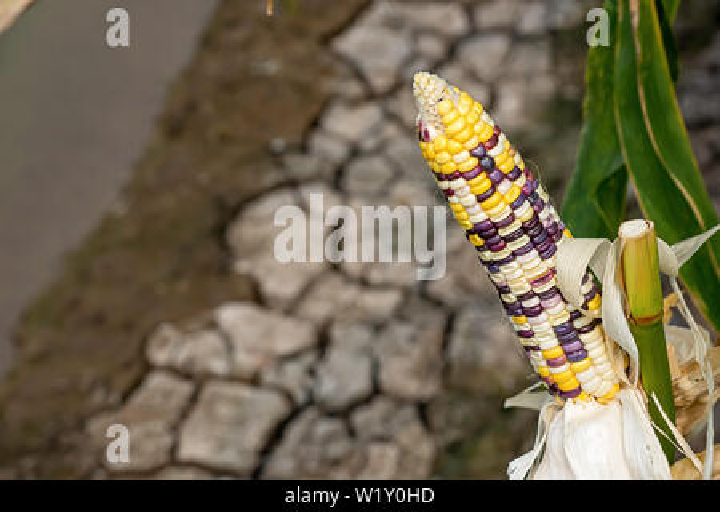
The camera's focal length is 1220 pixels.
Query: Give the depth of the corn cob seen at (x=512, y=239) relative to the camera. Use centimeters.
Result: 52.9 cm.
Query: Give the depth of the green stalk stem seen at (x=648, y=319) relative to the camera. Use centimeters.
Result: 52.0 cm.
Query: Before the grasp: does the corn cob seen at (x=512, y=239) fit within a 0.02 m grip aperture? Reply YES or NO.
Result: NO.
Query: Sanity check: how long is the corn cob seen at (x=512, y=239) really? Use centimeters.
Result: 16.2 cm.
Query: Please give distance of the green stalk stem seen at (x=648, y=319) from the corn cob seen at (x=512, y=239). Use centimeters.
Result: 6.7 cm.
